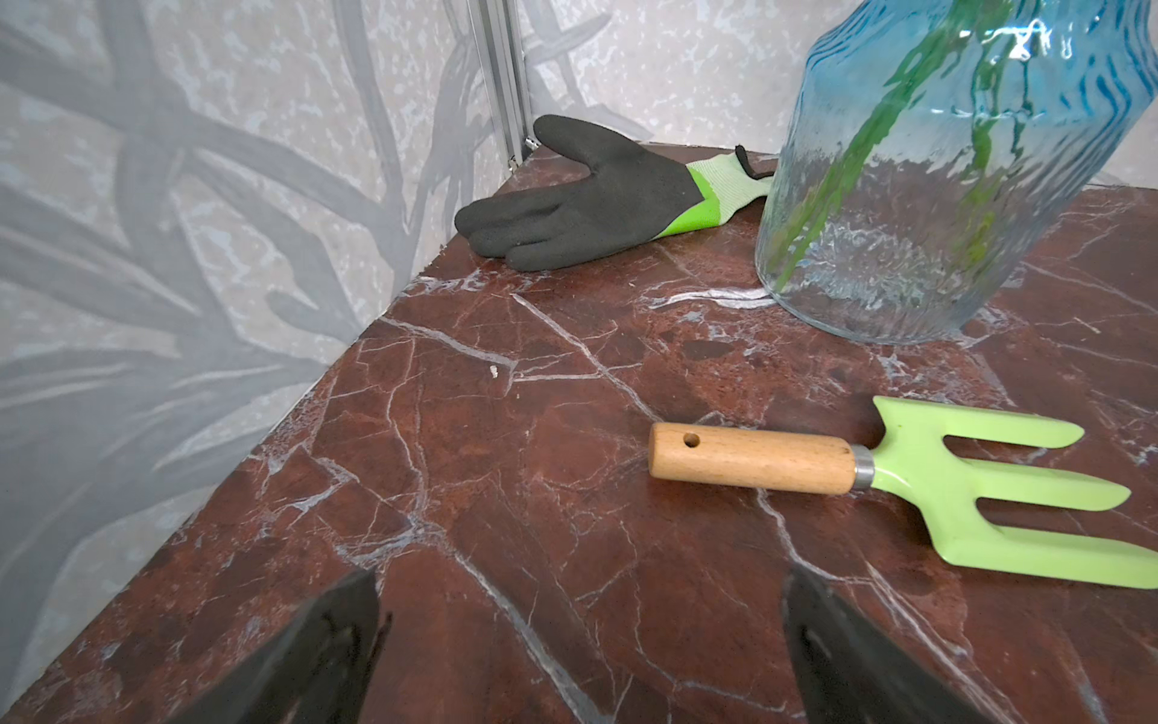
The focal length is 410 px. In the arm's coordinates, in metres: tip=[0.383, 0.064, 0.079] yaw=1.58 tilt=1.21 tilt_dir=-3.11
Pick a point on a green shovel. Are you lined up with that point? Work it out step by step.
Green shovel: pixel (778, 461)
Spot straight below the gripper: (590, 649)
Offset right in the picture ≈ 0.078 m
Offset up in the picture ≈ 0.054 m
Picture right, in the arm's axes = (cos(yaw), sin(yaw)) = (cos(1.58), sin(1.58)) = (-0.009, 1.000)
Picture up, in the arm's axes = (-sin(yaw), cos(yaw)) = (-1.000, -0.009)
Move = offset right * picture right + offset up * picture up = 0.078 * (-0.009, 1.000) + 0.054 * (-1.000, -0.009) = (-0.055, 0.078) m
New position = tip + move = (0.383, 0.064) + (-0.055, 0.078) = (0.328, 0.142) m
Length of the move = sqrt((-0.055)^2 + 0.078^2) = 0.095 m
Lined up (within 0.02 m)? 0.095 >= 0.02, so no
